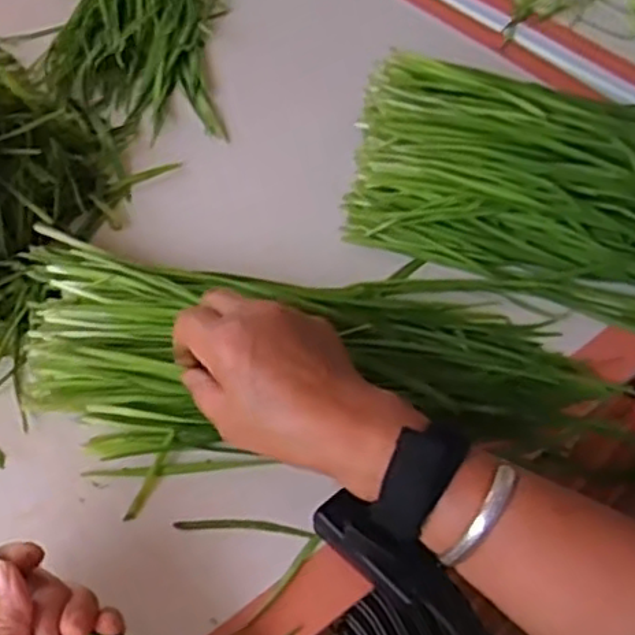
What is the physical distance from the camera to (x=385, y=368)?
0.50 m

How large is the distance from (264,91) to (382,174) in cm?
18.8

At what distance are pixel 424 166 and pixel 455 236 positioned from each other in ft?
0.18

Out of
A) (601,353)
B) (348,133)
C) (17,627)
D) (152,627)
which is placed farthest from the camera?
(348,133)

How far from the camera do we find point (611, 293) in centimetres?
62.1

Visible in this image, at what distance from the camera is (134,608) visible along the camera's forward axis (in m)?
0.41

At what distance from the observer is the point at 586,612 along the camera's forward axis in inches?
14.44

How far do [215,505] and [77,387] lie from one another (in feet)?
0.36

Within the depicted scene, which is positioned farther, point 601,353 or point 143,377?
point 601,353

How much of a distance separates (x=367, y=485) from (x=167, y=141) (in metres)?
0.39

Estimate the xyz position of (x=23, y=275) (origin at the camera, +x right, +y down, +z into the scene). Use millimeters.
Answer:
(-201, -28, 531)

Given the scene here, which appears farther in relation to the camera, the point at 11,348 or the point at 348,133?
the point at 348,133

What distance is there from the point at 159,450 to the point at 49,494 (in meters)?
0.07

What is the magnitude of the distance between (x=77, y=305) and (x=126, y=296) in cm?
3.2

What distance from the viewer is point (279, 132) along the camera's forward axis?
0.69 meters

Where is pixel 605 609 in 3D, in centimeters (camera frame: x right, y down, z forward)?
(12.5, 12.9, 36.2)

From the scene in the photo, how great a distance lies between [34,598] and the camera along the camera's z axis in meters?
0.34

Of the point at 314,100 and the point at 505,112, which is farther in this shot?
the point at 314,100

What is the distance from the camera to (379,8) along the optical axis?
0.86 meters

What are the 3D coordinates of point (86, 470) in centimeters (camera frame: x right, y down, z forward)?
(-13.7, 9.0, 45.7)

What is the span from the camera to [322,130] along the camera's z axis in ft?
2.26

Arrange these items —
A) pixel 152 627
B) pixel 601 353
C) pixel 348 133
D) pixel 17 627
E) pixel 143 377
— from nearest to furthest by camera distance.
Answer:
1. pixel 17 627
2. pixel 152 627
3. pixel 143 377
4. pixel 601 353
5. pixel 348 133

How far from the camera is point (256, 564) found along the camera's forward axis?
43.8cm
